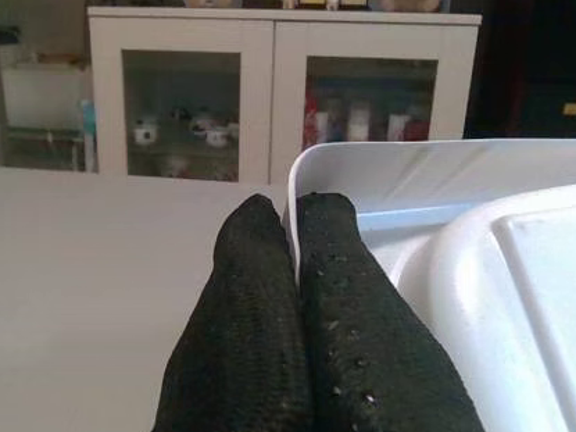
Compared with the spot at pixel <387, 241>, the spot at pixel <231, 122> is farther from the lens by 37.4 inches.
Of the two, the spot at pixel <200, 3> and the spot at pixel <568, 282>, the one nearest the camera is the spot at pixel <568, 282>.
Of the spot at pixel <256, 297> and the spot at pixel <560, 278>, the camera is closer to the spot at pixel <256, 297>.
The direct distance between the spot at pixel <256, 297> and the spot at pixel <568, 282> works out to 2.7 inches.
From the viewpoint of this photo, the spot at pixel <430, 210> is 4.9 inches away.
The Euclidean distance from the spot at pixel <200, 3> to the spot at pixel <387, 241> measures 46.3 inches.
